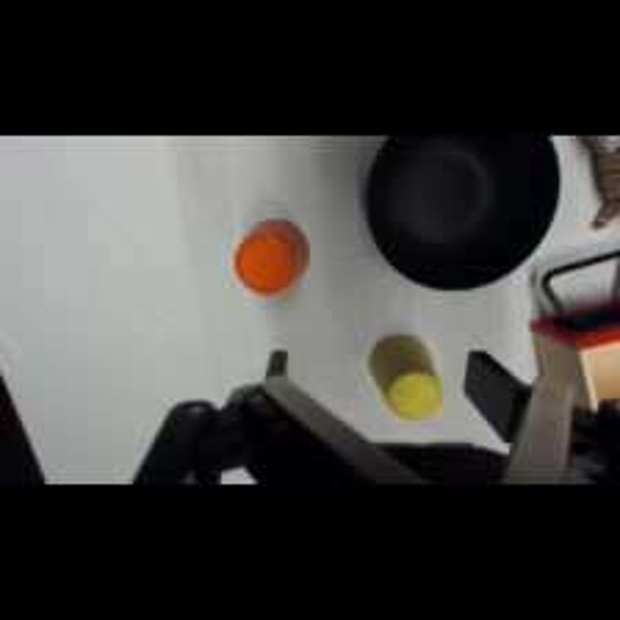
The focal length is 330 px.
Query: check: width of the yellow cup @ 402,369 < 33 mm?
Result: no
Query: Work out how far the orange cup @ 275,256 is from the camera's viewpoint. (in millimeters) Roughly is fine.
Result: 314
Query: Report the longest visible dimension of the yellow cup @ 402,369. (in millimeters) Roughly is fine.
Result: 97
